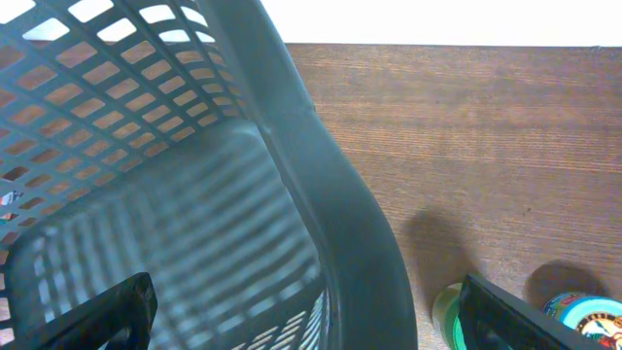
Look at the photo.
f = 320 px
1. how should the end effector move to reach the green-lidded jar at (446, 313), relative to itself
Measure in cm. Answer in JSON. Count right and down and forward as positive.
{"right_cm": 11.7, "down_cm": 14.8, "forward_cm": 12.3}
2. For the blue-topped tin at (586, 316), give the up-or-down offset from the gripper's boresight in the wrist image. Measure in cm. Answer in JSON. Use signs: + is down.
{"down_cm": 15.4}
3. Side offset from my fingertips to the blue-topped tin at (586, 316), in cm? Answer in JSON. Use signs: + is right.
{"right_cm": 24.1}
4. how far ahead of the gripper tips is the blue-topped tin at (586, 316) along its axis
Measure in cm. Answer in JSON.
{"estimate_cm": 12.6}
